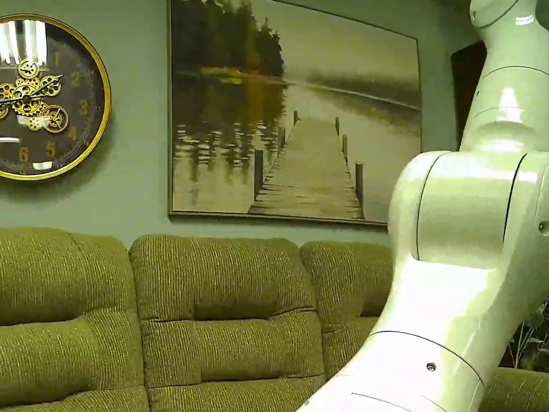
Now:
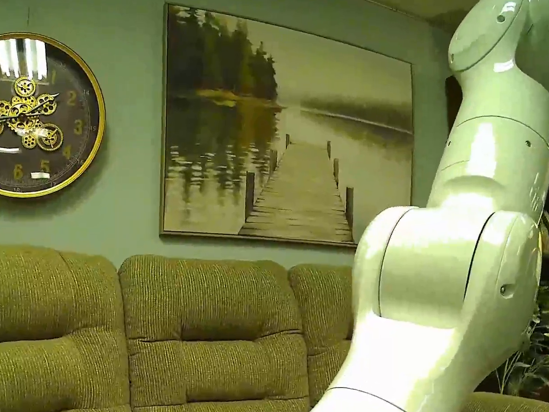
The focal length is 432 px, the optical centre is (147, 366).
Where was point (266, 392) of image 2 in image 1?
[281, 370]
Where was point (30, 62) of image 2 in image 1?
[30, 45]
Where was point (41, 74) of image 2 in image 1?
[41, 57]
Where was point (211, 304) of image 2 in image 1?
[224, 282]
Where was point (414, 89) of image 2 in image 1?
[420, 65]
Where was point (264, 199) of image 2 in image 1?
[273, 176]
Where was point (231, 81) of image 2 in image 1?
[237, 58]
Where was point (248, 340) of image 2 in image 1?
[261, 319]
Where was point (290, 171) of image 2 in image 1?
[299, 148]
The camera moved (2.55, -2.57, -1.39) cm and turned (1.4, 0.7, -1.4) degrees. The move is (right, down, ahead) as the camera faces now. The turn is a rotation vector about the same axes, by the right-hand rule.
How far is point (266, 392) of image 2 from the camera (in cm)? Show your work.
In image 1: (281, 370)
Lens distortion: small
Without the rotation = (281, 370) rotated by (-1.4, -0.7, 1.4) degrees = (275, 384)
Disparity in x = 275 − 266 = 9 px, too small to triangulate
Depth by eye ≈ 137.0 cm
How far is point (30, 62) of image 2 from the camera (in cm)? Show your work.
In image 1: (30, 45)
Lens distortion: too large to triangulate
Depth by eye ≈ 141.9 cm
